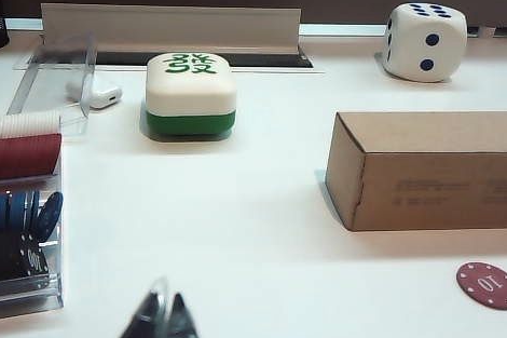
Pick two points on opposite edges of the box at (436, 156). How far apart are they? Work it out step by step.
True span ≈ 8.9 cm
Edges: (436, 113), (436, 228)
Span in the image = 228 - 113 = 115 px
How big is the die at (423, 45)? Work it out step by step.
True span ≈ 10.1 cm
Edges: (417, 80), (432, 4)
Span in the image = √((432 - 417)² + (80 - 4)²) = 77 px
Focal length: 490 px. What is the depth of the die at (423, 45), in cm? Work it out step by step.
Depth = focal length · true span / span in the image = 490 · 10.1 / 77 = 64.3 cm
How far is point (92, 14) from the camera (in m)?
0.694
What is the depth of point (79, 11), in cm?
69.3
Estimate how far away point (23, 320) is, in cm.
28.6
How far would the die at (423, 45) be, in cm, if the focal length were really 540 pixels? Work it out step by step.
Depth = focal length · true span / span in the image = 540 · 10.1 / 77 = 70.8 cm
